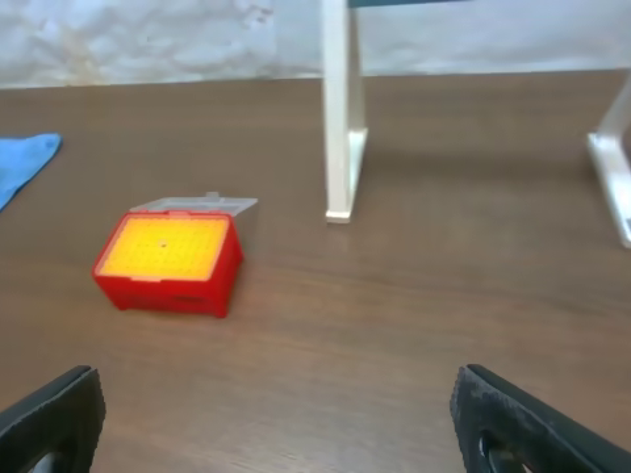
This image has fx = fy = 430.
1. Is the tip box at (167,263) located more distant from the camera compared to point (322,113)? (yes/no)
no
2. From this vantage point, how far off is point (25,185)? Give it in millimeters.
592 mm
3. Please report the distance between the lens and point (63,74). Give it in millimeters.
793 mm
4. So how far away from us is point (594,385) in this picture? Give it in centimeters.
34.2 cm
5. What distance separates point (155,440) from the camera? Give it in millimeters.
335 mm
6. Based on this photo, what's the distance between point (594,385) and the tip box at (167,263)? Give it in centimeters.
36.1 cm
